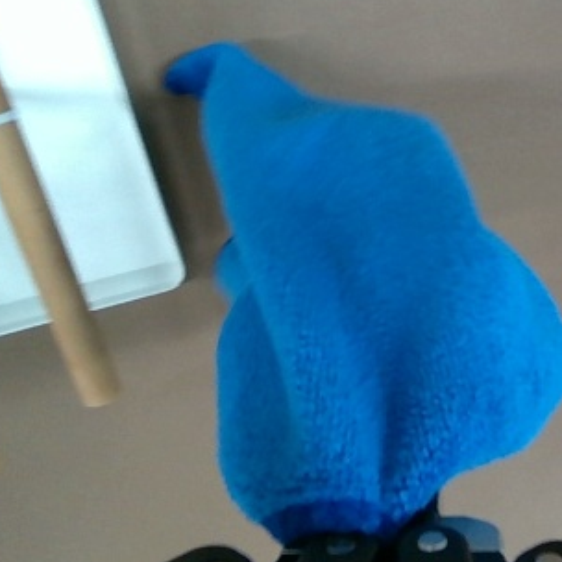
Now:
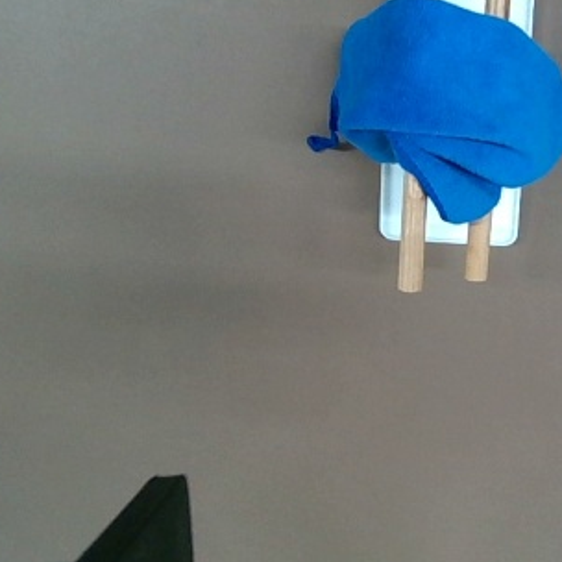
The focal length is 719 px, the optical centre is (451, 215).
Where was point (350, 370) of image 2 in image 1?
[17, 512]
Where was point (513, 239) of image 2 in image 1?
[177, 274]
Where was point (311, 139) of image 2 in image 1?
out of view
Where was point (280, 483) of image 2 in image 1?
out of view
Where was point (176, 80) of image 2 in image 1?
out of view
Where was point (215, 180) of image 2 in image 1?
out of view
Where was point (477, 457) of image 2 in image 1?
[242, 539]
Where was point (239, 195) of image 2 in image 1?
out of view
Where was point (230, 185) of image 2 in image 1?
out of view
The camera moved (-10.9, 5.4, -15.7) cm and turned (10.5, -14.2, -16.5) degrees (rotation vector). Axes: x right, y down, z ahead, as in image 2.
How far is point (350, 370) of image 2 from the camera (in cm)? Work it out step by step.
In image 1: (17, 512)
Lens distortion: small
Corrected for the turn = (17, 512) rotated by (-10.5, 14.2, 16.5) degrees = (130, 520)
Disparity in x = 130 - 350 = -220 px
Pixels from centre = 130 - 451 = -321 px
Depth = (focal length * move right - pixels from centre * move ahead) / disparity = (719 * (-10.9) - (-321) * (-15.7)) / (-220) = (-7837.1 - 5039.7) / (-220) = -12876.8 / (-220) = 58.5 cm
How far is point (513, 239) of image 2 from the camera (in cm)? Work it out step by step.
In image 1: (177, 274)
Lens distortion: small
Corrected for the turn = (177, 274) rotated by (-10.5, 14.2, 16.5) degrees = (338, 348)
Disparity in x = 338 - 513 = -175 px
Pixels from centre = 338 - 451 = -113 px
Depth = (focal length * move right - pixels from centre * move ahead) / disparity = (719 * (-10.9) - (-113) * (-15.7)) / (-175) = (-7837.1 - 1774.1) / (-175) = -9611.2 / (-175) = 54.9 cm
